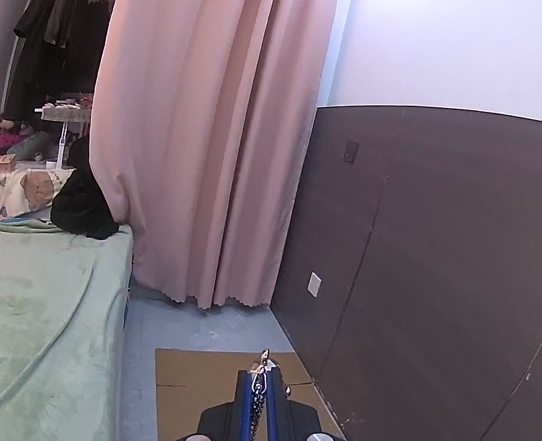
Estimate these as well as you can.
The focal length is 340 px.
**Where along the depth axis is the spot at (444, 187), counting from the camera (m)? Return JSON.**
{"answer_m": 0.90}

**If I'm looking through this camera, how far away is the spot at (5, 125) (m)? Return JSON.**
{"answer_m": 1.79}

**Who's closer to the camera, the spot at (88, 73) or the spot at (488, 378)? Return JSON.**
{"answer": "spot at (488, 378)"}

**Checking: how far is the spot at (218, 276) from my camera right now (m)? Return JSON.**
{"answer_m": 1.73}

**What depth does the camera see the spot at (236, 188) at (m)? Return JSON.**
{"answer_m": 1.62}

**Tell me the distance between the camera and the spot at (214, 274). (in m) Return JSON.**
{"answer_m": 1.69}

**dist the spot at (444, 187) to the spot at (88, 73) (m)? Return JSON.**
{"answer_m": 2.25}

